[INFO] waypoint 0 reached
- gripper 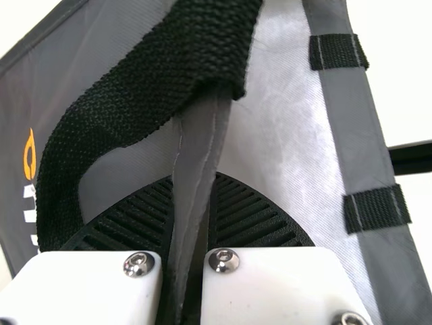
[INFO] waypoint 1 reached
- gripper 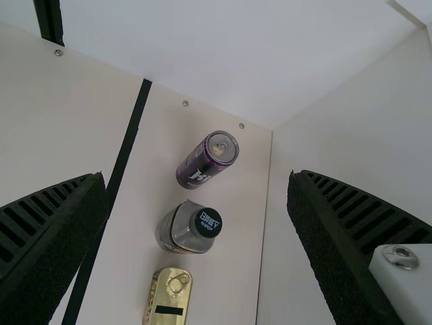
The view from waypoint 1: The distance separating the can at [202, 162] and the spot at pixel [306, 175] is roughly thirty centimetres.
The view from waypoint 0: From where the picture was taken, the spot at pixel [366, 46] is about thirty-seven centimetres away.
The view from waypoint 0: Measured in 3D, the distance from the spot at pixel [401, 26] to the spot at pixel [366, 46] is five centimetres.
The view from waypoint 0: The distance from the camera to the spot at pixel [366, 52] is thirty-seven centimetres.
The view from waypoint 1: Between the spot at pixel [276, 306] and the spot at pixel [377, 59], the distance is forty-four centimetres.
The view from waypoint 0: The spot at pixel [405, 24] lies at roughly thirty-three centimetres from the camera.
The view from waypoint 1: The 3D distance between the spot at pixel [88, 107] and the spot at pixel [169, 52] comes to eighteen centimetres.
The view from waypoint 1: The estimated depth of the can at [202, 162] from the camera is forty centimetres.
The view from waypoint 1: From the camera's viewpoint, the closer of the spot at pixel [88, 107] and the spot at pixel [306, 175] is the spot at pixel [306, 175].
